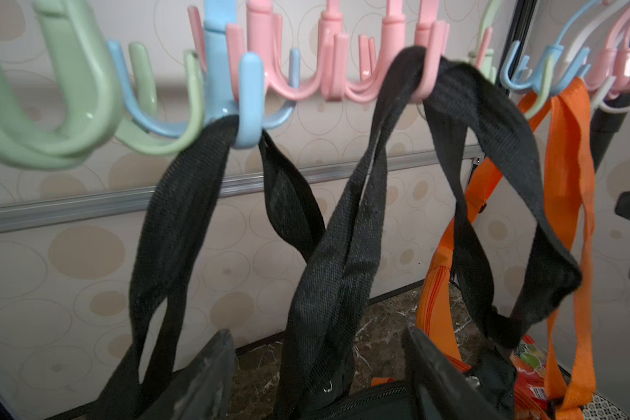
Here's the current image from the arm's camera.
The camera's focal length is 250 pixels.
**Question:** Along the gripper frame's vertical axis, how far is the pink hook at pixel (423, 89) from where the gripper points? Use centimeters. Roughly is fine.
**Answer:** 8 centimeters up

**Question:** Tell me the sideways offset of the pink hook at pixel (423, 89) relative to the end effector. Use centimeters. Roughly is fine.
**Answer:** 5 centimeters right

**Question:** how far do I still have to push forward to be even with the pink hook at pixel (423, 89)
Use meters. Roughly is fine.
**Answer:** 0.07 meters

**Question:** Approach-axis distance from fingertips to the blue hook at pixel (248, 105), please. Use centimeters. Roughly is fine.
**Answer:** 5 centimeters

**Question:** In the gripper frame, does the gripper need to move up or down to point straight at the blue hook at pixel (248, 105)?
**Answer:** up

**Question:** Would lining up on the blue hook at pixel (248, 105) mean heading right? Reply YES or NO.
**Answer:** NO

